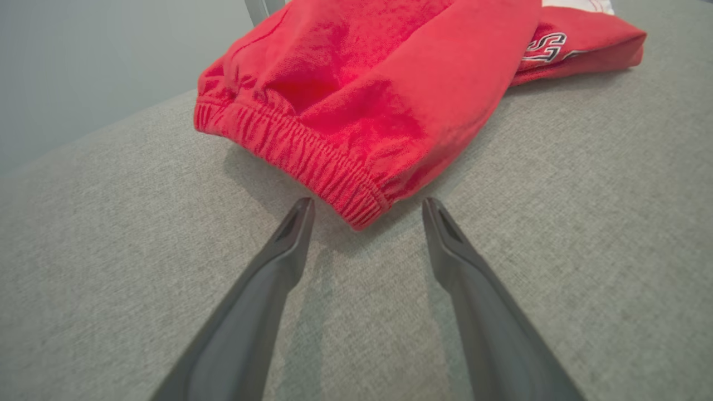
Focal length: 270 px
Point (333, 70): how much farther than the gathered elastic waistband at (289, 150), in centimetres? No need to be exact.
2
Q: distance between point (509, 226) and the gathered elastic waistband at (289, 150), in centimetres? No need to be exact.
10
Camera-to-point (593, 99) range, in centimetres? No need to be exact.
18
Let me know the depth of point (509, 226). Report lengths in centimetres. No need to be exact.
13
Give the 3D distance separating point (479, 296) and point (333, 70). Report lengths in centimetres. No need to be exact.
11
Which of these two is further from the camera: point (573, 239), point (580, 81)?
point (580, 81)
